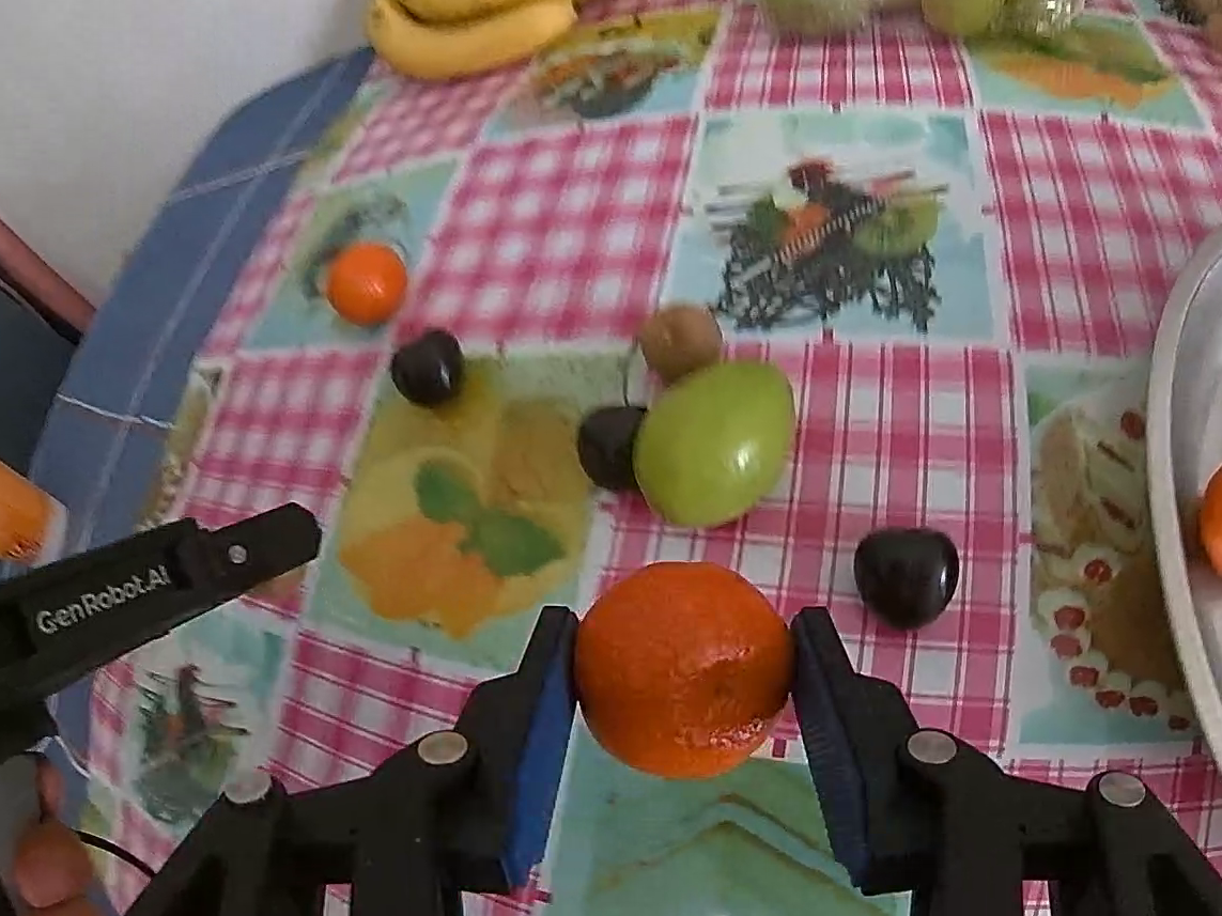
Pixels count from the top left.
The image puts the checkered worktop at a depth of 27.9 centimeters.
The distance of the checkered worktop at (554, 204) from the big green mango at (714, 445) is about 16.7 centimeters.
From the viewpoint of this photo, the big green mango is 17.4 centimeters away.
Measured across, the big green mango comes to 4.9 centimeters.
